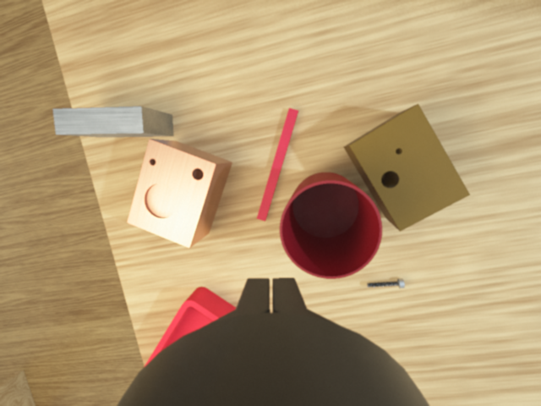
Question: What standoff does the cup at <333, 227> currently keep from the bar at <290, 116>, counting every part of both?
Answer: 22 mm

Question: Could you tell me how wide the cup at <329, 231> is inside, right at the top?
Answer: 76 mm

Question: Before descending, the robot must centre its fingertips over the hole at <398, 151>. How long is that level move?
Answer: 110 mm

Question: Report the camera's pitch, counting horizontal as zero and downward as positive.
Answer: 78 degrees

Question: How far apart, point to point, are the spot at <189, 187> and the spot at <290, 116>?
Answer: 134 mm

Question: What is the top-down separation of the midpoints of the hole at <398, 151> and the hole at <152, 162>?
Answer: 239 mm

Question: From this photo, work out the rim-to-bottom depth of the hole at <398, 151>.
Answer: 7 mm

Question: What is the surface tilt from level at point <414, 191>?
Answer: 0 degrees

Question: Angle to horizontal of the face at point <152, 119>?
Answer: 90 degrees

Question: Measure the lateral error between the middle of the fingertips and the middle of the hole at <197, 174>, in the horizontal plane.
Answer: 108 mm

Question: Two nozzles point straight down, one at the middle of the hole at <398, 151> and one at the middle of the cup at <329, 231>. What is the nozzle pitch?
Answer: 88 mm

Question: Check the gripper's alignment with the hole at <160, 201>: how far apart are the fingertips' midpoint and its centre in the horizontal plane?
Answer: 142 mm

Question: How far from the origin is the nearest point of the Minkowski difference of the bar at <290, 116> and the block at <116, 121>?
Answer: 125 mm

